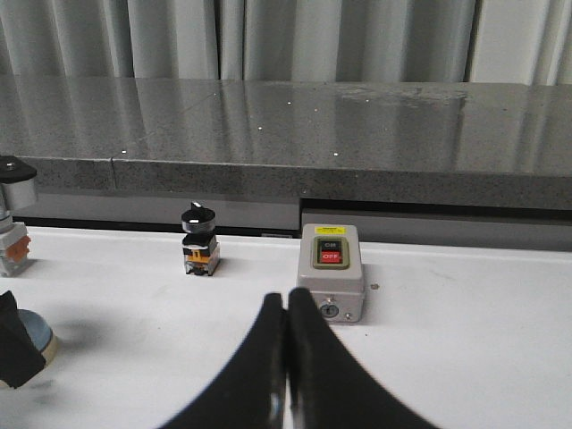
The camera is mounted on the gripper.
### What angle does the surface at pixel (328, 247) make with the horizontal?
roughly 1 degree

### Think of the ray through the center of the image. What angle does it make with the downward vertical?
roughly 64 degrees

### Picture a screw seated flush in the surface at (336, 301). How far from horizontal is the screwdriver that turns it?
roughly 0 degrees

